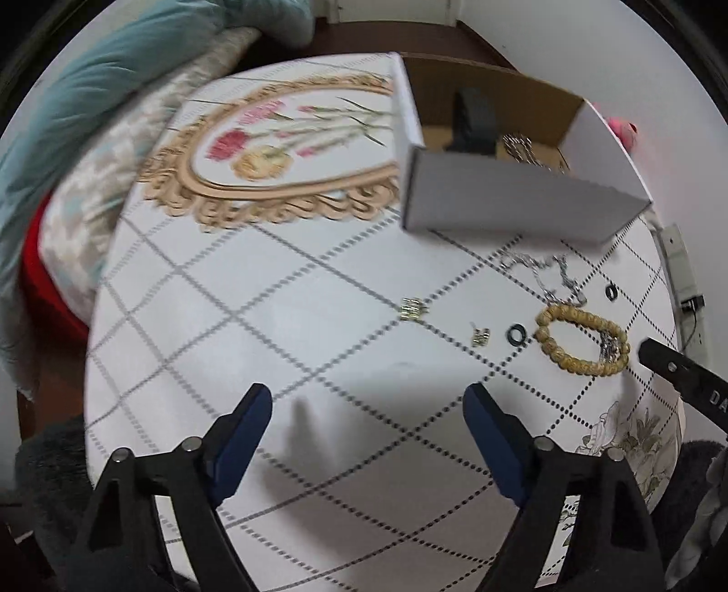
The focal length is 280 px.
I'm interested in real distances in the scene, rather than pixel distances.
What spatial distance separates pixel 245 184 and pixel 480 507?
274 millimetres

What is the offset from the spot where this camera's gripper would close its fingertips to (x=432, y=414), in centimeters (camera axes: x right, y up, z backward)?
(3.6, -2.2, -1.1)

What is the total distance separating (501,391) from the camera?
0.143 metres

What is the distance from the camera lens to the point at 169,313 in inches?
6.27

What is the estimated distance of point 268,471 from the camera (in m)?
0.133

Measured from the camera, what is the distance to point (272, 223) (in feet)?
0.574

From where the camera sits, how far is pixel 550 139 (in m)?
0.187

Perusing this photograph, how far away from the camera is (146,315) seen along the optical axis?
15.9 cm

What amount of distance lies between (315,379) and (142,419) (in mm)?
136

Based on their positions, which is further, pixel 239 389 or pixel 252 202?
pixel 252 202

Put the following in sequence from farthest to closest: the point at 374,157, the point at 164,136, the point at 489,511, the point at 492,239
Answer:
the point at 164,136, the point at 374,157, the point at 492,239, the point at 489,511

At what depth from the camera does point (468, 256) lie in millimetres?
166

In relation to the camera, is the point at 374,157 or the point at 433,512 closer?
the point at 433,512

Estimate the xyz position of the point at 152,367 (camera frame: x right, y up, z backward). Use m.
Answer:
(-0.149, -0.040, -0.149)

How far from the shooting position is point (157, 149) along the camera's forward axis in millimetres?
213

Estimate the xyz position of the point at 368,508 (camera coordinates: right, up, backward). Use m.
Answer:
(0.001, -0.111, -0.127)

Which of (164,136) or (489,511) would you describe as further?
(164,136)

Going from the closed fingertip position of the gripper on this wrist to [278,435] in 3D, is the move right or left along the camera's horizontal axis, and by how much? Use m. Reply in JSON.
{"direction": "left", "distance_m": 0.049}

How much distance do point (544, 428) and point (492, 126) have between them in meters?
0.193

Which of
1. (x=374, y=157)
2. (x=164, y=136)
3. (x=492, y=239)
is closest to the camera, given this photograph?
(x=492, y=239)

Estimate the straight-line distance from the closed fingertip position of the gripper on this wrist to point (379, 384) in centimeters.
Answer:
1.8

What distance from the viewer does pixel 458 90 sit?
14.5cm

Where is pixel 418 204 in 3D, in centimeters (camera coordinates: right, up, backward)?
(2.9, 5.8, -14.4)

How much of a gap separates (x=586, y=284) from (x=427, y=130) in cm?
17.6

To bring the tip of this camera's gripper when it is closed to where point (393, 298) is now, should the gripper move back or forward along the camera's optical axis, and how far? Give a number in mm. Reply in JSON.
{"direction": "forward", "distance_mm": 29}

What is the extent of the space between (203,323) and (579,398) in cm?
25.2

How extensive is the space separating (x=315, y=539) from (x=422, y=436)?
0.091 metres
